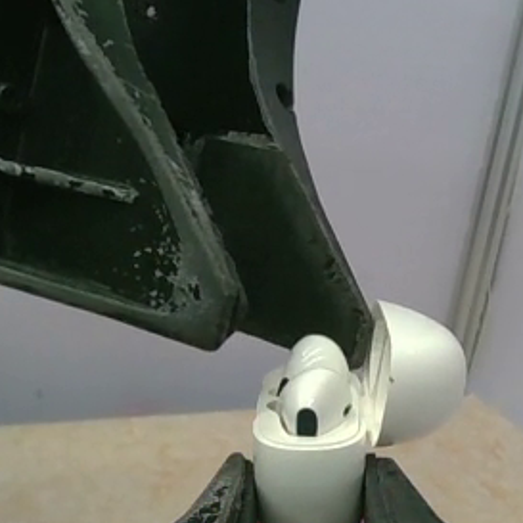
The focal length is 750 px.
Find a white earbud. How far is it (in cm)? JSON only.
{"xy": [322, 412], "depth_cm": 13.0}
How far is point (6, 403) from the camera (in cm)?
76.2
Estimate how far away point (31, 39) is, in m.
0.164
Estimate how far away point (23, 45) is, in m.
0.163
